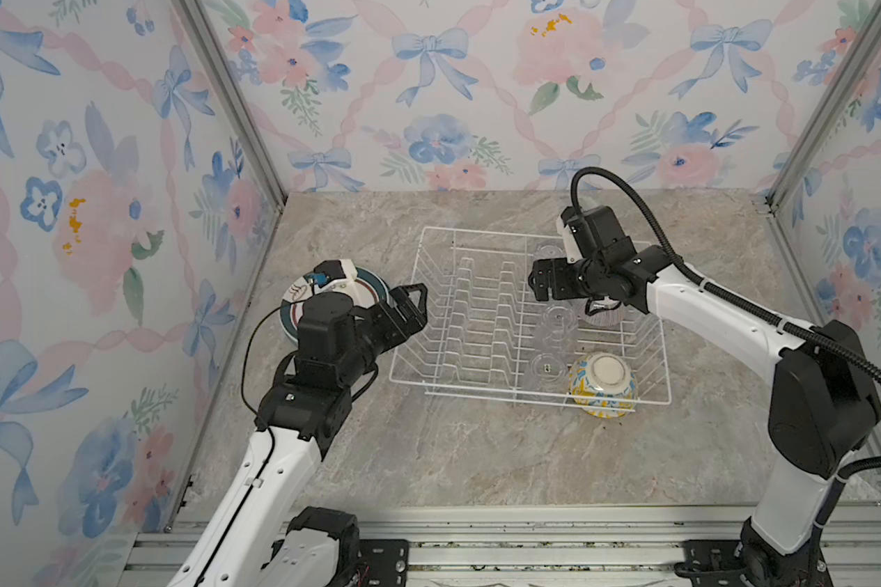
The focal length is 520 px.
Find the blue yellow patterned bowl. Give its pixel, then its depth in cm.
(604, 385), 85.9 cm
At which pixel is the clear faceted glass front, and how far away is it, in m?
(547, 370), 0.837 m
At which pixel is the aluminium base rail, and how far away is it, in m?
(473, 574), 0.762 m
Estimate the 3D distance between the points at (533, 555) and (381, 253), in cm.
64.5
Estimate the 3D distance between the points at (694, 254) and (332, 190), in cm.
84.4
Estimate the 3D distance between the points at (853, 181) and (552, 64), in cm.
63.1
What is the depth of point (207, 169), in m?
0.980
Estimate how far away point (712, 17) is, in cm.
93.0
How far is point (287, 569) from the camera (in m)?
0.574
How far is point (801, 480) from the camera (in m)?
0.549
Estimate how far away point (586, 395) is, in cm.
86.8
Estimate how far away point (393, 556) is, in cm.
76.4
